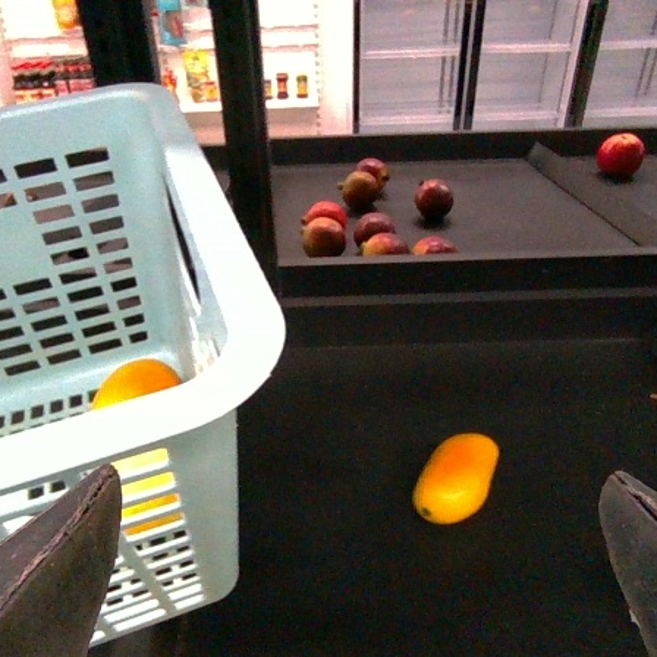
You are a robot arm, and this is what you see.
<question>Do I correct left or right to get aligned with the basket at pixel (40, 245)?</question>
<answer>left</answer>
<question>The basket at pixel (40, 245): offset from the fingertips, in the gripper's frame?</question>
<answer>Left 178 mm, then down 50 mm, then forward 270 mm.</answer>
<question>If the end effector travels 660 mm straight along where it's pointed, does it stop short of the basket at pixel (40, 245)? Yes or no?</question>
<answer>No.</answer>
